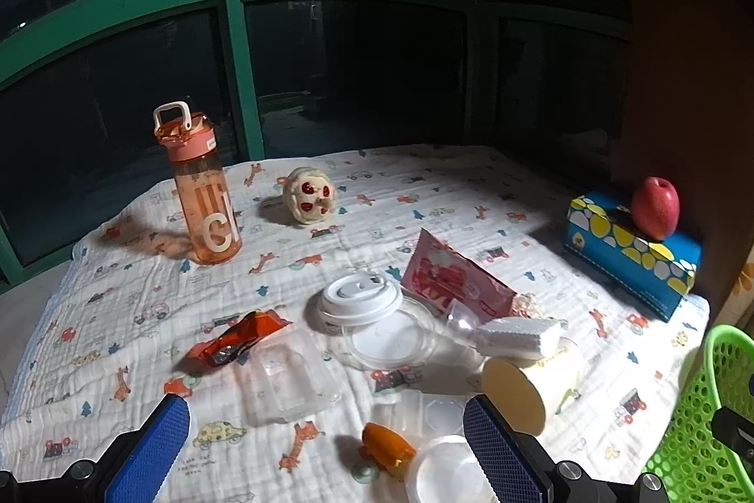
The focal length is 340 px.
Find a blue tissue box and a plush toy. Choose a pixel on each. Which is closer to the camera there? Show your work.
Blue tissue box: at (611, 229), depth ~ 34.1 cm
Plush toy: at (310, 194), depth ~ 49.5 cm
Depths: 34.1 < 49.5
Closer to the camera: blue tissue box
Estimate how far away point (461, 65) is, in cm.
67.6
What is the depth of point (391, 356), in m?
0.329
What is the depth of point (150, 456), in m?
0.080
